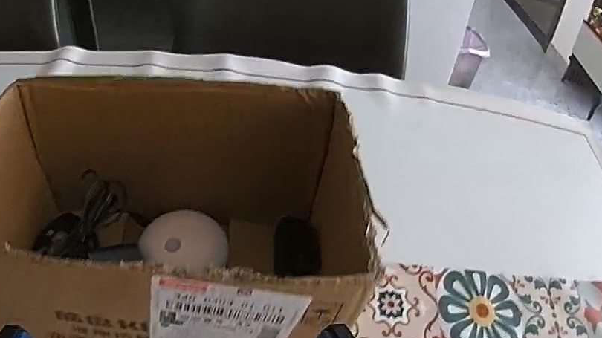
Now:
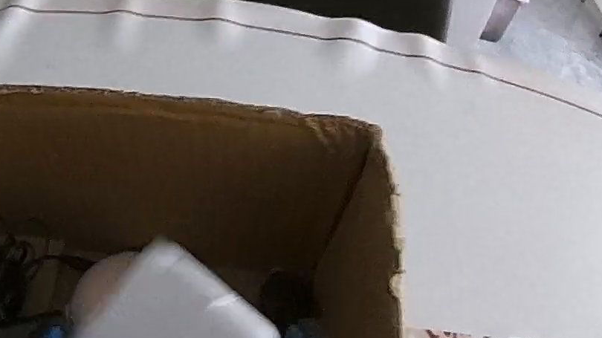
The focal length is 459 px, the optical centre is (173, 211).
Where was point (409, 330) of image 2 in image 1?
[386, 264]
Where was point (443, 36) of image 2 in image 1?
[399, 76]
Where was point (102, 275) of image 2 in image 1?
[163, 221]
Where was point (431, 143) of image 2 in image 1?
[389, 146]
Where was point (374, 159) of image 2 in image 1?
[339, 113]
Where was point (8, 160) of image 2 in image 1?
[107, 132]
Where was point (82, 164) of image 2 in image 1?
[161, 131]
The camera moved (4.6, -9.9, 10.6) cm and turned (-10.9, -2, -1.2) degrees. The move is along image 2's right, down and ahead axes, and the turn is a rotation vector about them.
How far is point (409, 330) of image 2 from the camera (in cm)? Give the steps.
Match in image 1: (386, 264)
Lens distortion: too large to triangulate
Depth ~ 26.6 cm
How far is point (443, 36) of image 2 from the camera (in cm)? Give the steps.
Match in image 1: (399, 76)
Lens distortion: too large to triangulate
Depth ~ 51.2 cm
